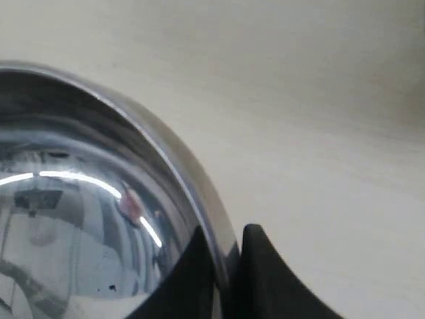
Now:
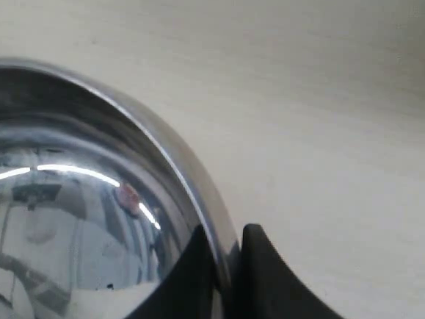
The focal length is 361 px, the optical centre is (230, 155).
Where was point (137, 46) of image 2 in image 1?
[153, 70]
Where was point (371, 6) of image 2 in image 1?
[356, 44]
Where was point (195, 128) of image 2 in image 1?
[202, 143]
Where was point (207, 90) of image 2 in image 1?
[213, 110]
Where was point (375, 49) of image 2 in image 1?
[359, 81]
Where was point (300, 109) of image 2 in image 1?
[294, 130]
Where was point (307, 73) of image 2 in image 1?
[301, 99]
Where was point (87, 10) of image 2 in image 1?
[109, 37]
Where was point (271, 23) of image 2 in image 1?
[271, 55]
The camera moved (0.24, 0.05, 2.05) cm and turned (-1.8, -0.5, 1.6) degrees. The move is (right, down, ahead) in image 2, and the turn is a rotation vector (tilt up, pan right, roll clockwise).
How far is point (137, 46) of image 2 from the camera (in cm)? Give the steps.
Same point in image 1: (153, 70)
Lens distortion: small
Corrected for the turn = (153, 70) rotated by (1.8, 0.5, -1.6) degrees = (153, 60)
Parallax in x = 153 - 137 = 16 px
Pixels from centre = 153 - 230 = -77 px
Depth = (focal length · move right - pixels from centre · move ahead) / parallax = (361 · 0.24 - (-77) · 2.05) / 16 = (86.64 - (-157.85)) / 16 = 244.49 / 16 = 15.3 cm
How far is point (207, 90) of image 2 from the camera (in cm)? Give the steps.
Same point in image 1: (213, 110)
Lens distortion: small
Corrected for the turn = (213, 110) rotated by (1.8, 0.5, -1.6) degrees = (215, 99)
Parallax in y = 99 - 90 = 9 px, too small to triangulate
Estimated depth ≈ 15.0 cm
